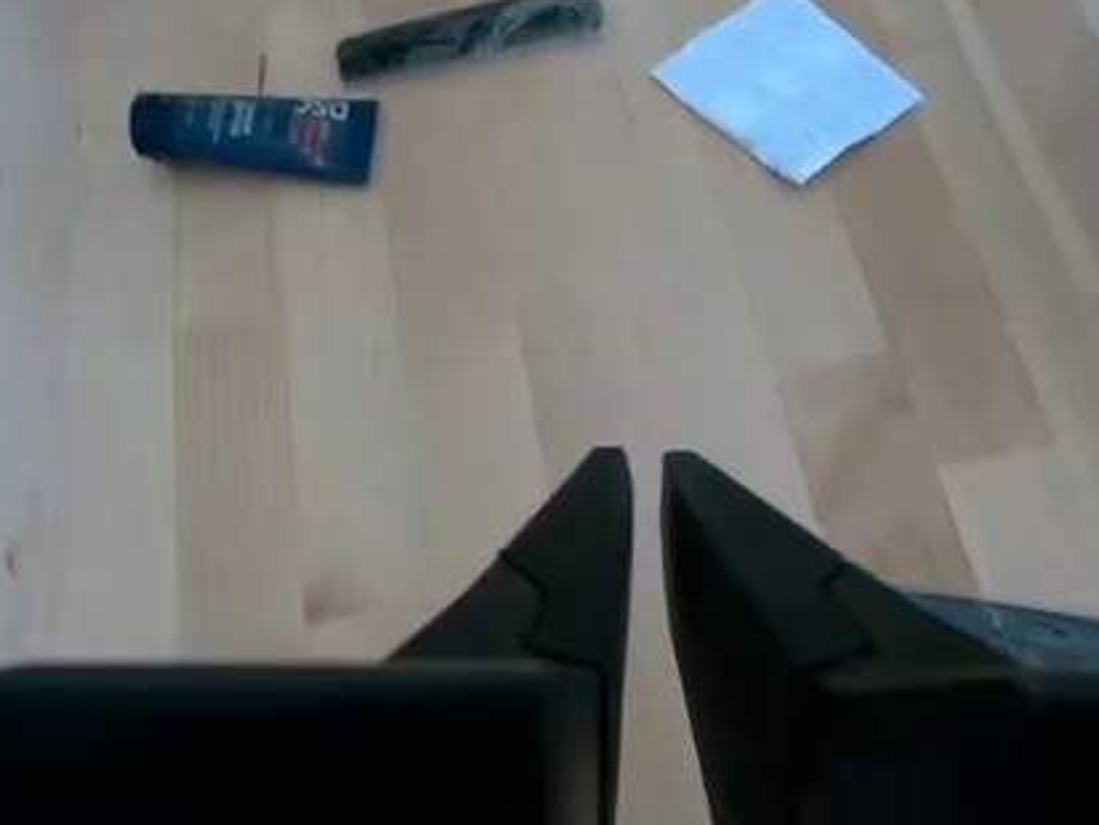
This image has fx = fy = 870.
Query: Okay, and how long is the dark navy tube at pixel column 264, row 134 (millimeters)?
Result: 102 millimeters
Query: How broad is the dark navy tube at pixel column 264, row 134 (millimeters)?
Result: 32 millimeters
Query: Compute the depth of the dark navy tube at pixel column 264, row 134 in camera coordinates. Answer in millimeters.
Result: 373 millimeters
